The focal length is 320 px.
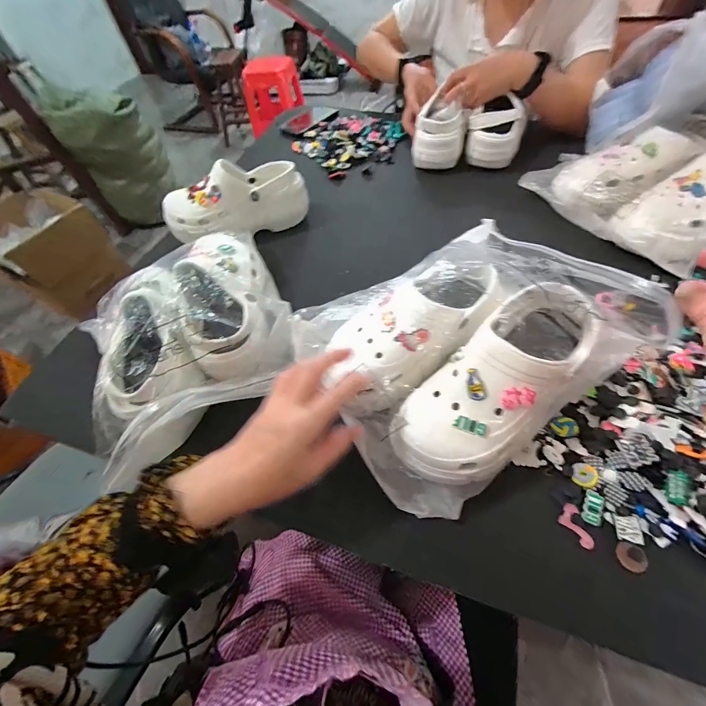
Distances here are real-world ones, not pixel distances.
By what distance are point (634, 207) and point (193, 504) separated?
2.258 ft

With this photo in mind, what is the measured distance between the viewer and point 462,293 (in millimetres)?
305

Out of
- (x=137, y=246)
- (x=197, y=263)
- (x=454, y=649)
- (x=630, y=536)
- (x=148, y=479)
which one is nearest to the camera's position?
(x=148, y=479)

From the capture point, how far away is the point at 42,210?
4.144 ft

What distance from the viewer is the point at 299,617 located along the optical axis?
438mm

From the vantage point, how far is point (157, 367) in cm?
34.1

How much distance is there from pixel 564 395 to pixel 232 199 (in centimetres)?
54.7

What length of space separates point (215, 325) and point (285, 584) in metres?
0.406

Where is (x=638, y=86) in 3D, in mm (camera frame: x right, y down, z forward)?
(499, -466, 557)

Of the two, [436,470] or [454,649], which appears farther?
[454,649]

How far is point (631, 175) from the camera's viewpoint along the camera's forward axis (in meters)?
0.526

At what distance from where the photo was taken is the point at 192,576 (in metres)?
0.587

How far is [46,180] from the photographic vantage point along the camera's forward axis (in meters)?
1.845

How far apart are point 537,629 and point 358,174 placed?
4.219ft

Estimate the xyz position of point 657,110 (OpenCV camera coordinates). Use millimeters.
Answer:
(481, -382, 503)

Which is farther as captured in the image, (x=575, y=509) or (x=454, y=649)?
(x=454, y=649)

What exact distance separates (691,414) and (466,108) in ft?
2.156

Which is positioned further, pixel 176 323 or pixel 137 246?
pixel 137 246

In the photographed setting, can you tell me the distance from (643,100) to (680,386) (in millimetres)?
531

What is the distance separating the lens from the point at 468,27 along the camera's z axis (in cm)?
77.5

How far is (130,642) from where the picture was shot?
20.24 inches

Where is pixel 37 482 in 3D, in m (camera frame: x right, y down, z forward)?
(-0.718, 0.295, 0.726)

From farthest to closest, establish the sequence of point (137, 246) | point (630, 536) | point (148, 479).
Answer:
point (137, 246), point (630, 536), point (148, 479)
